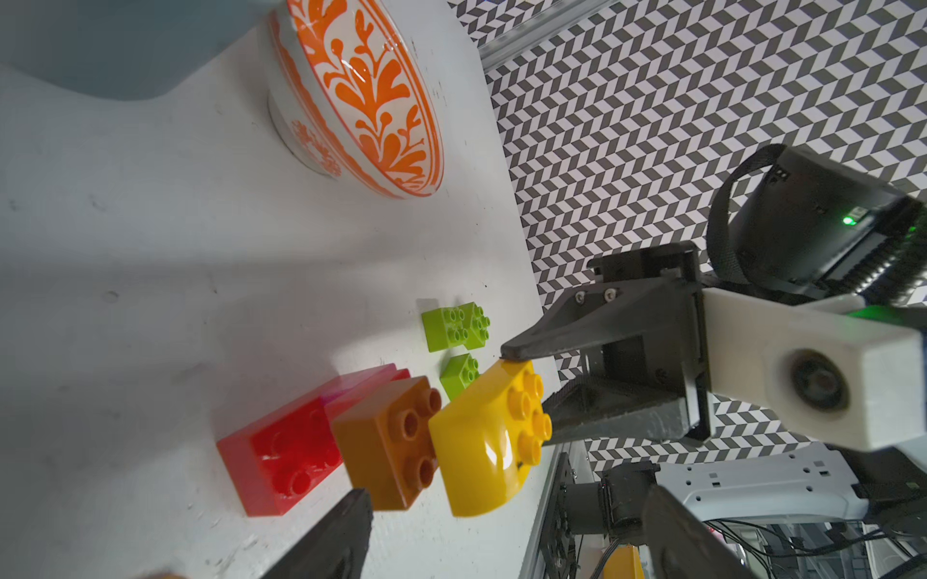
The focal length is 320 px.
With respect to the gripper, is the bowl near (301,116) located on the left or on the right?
left
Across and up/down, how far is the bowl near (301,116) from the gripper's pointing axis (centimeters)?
left by 8.7, then up by 9.6
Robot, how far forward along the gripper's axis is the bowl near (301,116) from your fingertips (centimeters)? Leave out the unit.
10.7
